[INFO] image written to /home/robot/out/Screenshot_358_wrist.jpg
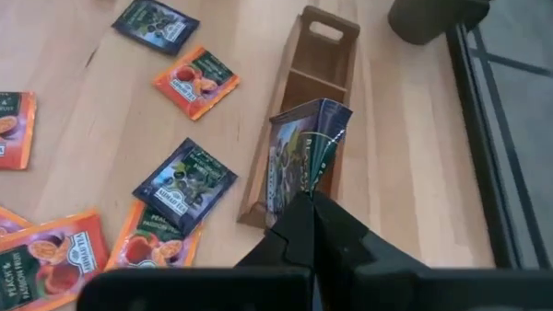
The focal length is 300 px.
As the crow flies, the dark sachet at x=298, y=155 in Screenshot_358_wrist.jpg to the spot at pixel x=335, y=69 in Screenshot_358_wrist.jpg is 27.8 cm.
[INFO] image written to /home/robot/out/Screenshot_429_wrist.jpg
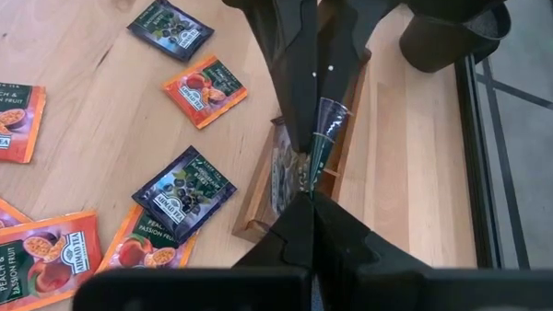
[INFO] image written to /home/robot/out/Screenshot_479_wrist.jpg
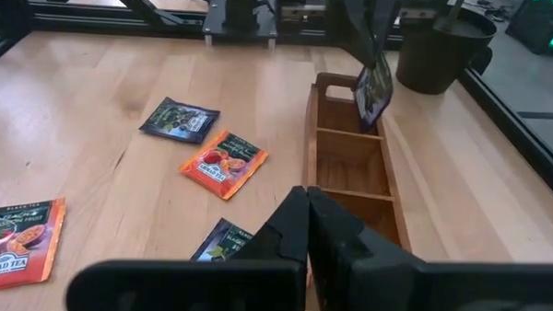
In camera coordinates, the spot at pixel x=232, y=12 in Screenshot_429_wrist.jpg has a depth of 39.5 cm.
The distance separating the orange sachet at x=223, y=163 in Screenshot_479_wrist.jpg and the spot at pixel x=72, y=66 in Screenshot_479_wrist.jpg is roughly 30.1 cm.
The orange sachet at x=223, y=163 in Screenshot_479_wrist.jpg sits 32.0 cm from the camera.
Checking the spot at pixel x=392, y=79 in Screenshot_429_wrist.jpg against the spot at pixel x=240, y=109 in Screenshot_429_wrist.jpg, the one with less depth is the spot at pixel x=240, y=109 in Screenshot_429_wrist.jpg.
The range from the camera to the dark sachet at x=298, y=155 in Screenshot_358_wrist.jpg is 12.3 cm.
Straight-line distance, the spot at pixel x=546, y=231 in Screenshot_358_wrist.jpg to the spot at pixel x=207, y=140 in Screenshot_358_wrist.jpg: 190.2 cm.
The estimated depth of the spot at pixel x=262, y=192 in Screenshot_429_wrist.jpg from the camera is 26.7 cm.
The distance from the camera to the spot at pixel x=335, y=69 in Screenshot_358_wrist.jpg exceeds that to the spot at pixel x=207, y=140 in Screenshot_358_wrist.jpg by 5.7 cm.
